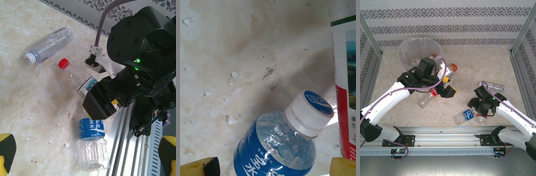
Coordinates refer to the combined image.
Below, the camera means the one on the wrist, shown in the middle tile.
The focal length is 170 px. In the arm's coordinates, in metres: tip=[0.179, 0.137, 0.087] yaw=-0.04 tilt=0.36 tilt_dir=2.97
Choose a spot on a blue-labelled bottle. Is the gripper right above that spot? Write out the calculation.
Blue-labelled bottle: at (269, 160)
Where the gripper would land: (290, 133)
Gap right in the image ≈ -0.011 m
Gap up in the image ≈ -0.015 m
Image right, in the arm's axes = (cos(yaw), sin(yaw)) = (cos(-0.04), sin(-0.04)) = (0.999, -0.040)
Image up, in the arm's axes = (-sin(yaw), cos(yaw)) = (0.040, 0.999)
Move = gap right × image right + gap up × image up = -0.011 × (0.999, -0.040) + (-0.015) × (0.040, 0.999) = (-0.012, -0.015) m
Goal = tip + move = (0.179, 0.137) + (-0.012, -0.015) = (0.167, 0.122) m
Length of the move = √((-0.012)² + (-0.015)²) = 0.019 m
Lined up (within 0.02 m)? 0.019 < 0.02, so yes
